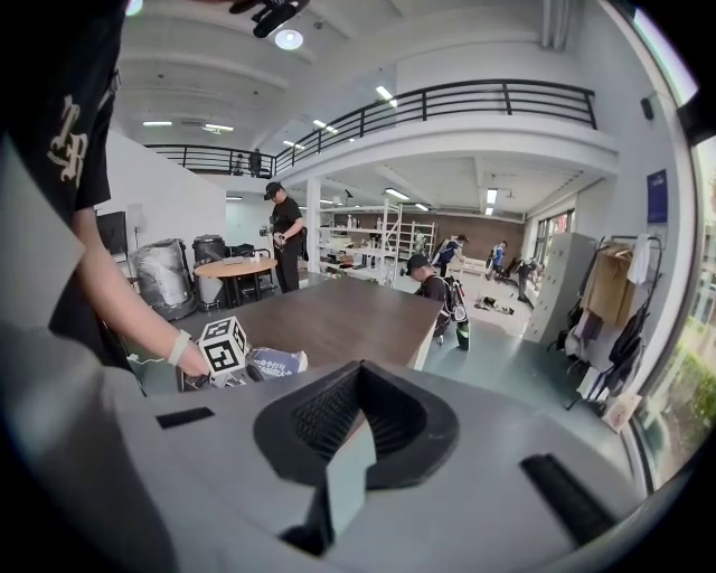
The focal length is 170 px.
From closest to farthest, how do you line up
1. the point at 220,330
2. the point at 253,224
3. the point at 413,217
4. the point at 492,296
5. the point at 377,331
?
the point at 220,330, the point at 377,331, the point at 492,296, the point at 253,224, the point at 413,217

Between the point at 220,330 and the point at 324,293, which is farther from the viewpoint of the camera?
the point at 324,293

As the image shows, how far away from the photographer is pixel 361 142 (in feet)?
8.153

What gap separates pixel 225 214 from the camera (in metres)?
3.090

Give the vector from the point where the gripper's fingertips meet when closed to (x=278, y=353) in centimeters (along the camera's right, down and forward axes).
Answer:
(-24.7, 17.1, 35.7)

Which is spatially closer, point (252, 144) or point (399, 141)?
point (399, 141)

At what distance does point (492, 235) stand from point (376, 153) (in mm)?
4866

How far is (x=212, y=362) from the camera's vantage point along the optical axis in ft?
0.714

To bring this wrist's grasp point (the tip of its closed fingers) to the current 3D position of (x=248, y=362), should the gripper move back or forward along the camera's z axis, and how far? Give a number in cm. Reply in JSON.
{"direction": "forward", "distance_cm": 20.8}

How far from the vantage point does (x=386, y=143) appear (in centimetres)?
231.3

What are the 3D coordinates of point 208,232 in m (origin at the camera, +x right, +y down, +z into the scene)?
(-3.328, -1.038, 2.884)

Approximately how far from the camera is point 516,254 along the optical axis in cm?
437.8

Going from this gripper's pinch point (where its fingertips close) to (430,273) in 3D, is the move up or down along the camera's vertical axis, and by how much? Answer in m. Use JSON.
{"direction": "up", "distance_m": 0.110}

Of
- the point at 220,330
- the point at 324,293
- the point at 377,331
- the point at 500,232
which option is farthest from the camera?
the point at 500,232

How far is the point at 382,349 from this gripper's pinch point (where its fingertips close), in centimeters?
51.4

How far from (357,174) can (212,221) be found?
11.946ft

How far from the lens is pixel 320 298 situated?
96.2 cm

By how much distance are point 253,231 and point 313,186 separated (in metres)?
3.447

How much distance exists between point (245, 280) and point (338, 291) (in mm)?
2452

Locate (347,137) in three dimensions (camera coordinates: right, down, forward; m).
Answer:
(-0.303, -3.145, 3.075)

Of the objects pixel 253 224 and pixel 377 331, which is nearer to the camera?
pixel 377 331

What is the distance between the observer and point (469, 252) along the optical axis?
547.7cm

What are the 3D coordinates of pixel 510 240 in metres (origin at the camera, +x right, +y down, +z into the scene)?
(4.926, -1.307, 4.427)

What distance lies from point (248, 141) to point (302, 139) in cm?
423.9

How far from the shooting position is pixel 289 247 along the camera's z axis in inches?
81.95

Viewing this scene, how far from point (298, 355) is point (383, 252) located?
2.631m

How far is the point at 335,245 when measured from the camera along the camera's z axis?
3738 mm
